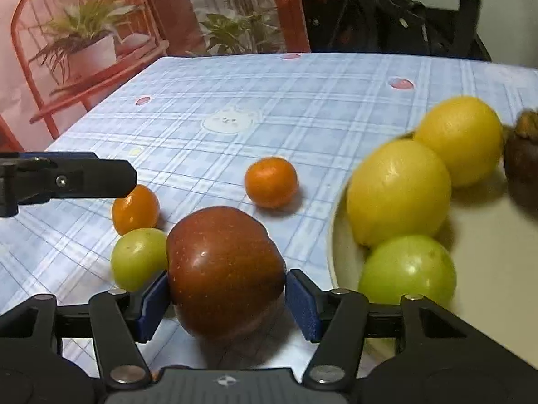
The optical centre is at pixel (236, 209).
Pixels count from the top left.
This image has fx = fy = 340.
Compute the position of the yellow lemon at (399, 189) relative to the camera in inches. Axis convention: x right, y forward, z up. -> (3.3, 5.8, 0.1)
Along the camera axes (x right, y forward, z up), how far is the red apple from the camera in each direction? Give signed values in inches. -> (0.0, 5.0, -1.1)
